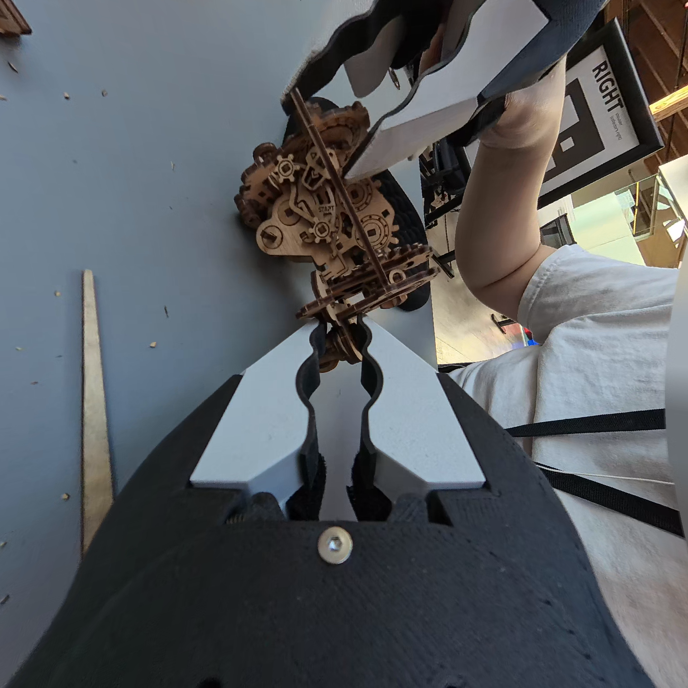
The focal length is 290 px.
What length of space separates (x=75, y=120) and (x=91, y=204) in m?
0.03

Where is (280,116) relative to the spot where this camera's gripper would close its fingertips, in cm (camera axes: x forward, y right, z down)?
(4.4, -4.3, -14.1)

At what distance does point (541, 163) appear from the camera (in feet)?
0.78

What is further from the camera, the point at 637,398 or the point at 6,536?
the point at 637,398

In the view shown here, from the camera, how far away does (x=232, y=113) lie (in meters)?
0.16

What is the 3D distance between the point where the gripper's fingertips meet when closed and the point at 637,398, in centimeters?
25.5

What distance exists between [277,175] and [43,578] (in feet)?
0.50

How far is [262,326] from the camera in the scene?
14.6cm

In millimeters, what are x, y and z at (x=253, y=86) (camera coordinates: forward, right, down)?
(182, -57, -162)

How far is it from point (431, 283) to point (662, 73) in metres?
5.44

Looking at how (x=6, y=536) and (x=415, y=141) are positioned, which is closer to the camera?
(x=6, y=536)

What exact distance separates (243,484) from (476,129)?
0.19 meters

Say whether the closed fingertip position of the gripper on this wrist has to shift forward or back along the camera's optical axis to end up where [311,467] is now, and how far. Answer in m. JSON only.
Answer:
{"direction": "back", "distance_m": 0.075}

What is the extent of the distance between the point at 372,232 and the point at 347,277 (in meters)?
0.03

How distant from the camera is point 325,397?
6.64 inches

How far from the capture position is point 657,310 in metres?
0.26

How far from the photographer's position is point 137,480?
6.4 centimetres

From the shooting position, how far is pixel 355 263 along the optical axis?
5.40 inches

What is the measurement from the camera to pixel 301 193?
13.0 centimetres

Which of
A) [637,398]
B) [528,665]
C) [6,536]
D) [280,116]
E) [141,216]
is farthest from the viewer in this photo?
[637,398]

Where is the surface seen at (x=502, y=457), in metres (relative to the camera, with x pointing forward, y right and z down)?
(0.069, 0.038, 0.027)

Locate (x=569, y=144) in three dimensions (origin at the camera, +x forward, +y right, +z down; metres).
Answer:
(0.594, 0.463, -0.411)

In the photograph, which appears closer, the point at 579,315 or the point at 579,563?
the point at 579,563

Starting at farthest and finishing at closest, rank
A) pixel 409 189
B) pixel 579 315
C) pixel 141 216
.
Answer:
pixel 409 189, pixel 579 315, pixel 141 216

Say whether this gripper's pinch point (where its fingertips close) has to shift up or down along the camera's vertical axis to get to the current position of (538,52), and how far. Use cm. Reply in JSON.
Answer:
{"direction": "up", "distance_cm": 10.9}

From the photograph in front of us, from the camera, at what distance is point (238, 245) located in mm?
146

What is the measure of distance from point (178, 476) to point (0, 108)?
0.13 metres
